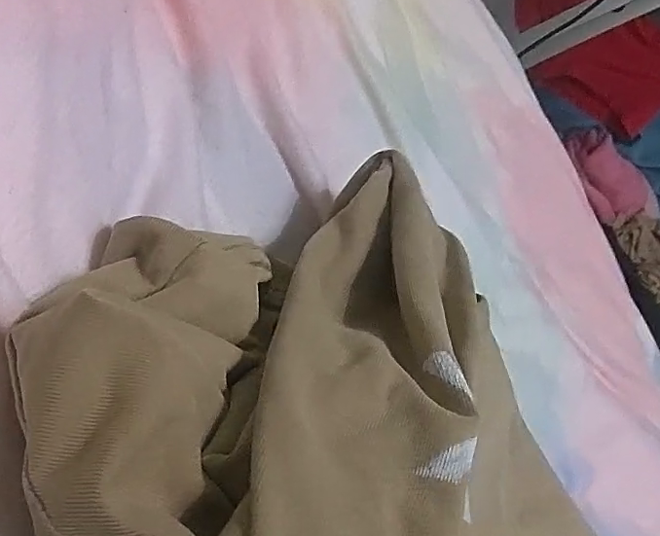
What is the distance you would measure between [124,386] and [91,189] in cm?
7.6

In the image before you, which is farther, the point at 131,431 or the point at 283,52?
the point at 283,52

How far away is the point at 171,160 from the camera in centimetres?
21.1

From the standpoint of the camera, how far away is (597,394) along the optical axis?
0.478 meters

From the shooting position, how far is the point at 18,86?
0.170m

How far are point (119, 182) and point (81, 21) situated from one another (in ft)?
0.184

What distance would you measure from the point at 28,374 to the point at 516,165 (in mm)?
460

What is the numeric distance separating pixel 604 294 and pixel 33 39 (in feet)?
1.764

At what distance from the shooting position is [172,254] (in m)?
0.159

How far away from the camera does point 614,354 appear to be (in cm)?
58.3

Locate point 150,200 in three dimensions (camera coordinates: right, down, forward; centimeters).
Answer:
(-4.9, -1.9, 19.6)

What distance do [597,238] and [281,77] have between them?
1.419 ft

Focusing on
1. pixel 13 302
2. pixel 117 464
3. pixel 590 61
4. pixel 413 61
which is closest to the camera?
pixel 117 464

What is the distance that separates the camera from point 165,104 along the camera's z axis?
0.721ft

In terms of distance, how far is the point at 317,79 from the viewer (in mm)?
310

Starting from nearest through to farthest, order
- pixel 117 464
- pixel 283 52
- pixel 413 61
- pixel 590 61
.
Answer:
1. pixel 117 464
2. pixel 283 52
3. pixel 413 61
4. pixel 590 61

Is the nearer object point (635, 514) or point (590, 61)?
point (635, 514)

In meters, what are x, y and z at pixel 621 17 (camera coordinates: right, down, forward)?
(0.505, -0.465, 1.170)

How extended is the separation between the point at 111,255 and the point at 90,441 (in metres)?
0.063

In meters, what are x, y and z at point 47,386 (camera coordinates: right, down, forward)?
(-0.048, 0.019, 0.117)

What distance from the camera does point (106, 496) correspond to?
0.105 meters

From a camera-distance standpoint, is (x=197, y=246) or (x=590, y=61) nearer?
(x=197, y=246)

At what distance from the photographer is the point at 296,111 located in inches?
11.12
